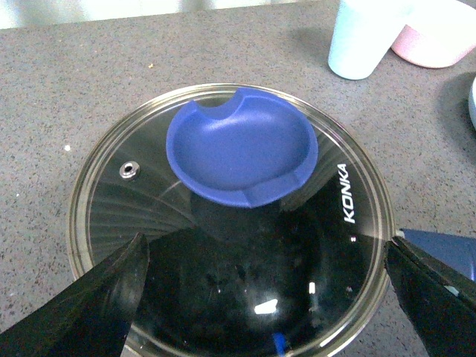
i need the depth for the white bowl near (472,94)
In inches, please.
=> ~12.4 inches.
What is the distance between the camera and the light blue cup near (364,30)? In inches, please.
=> ~11.9 inches.
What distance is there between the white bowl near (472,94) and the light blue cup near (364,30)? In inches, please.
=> ~5.4 inches.
